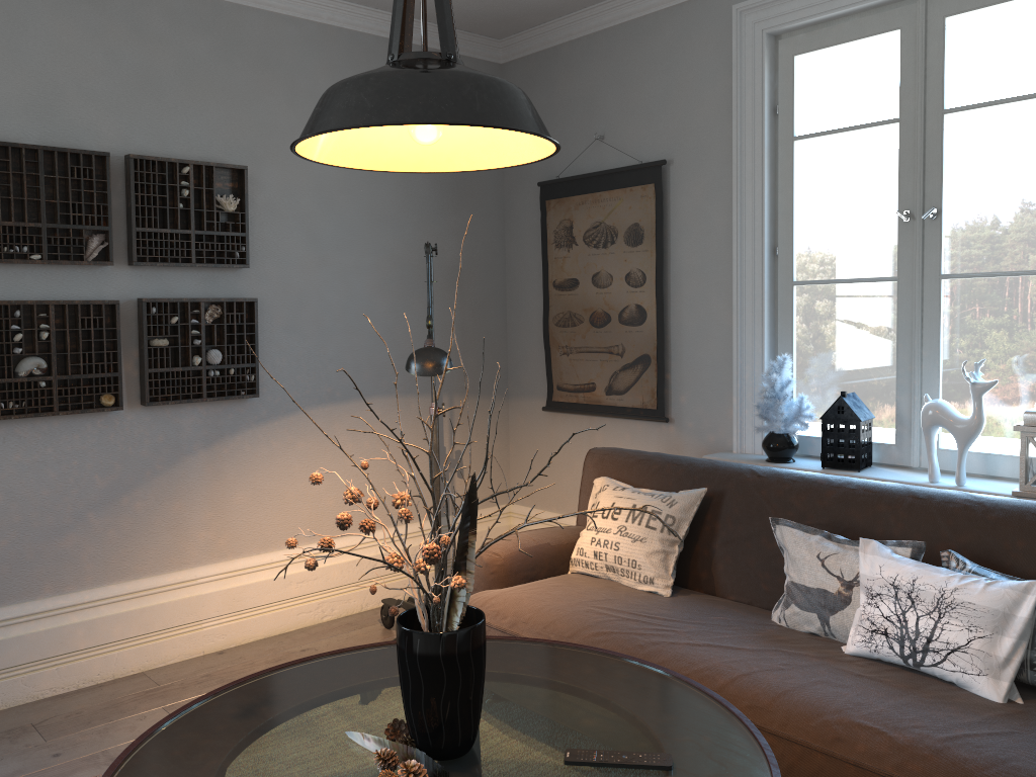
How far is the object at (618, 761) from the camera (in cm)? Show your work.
Endpoints: (564, 756), (672, 762)
Real size ≈ 21.1 cm
Apparent size = √((672 - 564)² + (762 - 756)²) = 108 px
Focal length ≈ 900 px
Depth = focal length · real size / apparent size = 900 · 21.1 / 108 = 175.8 cm
